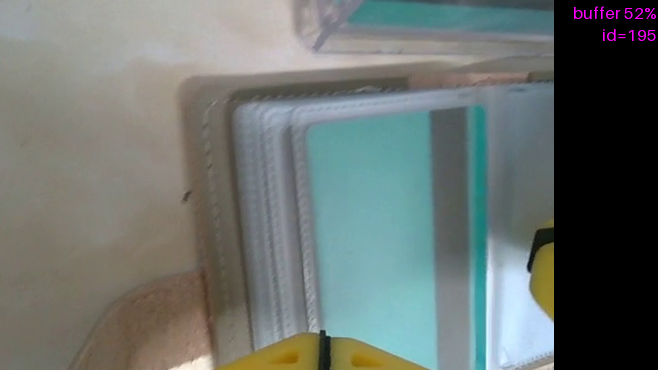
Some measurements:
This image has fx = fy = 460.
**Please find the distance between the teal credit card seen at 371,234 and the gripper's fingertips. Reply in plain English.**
The teal credit card seen at 371,234 is 33 millimeters away.

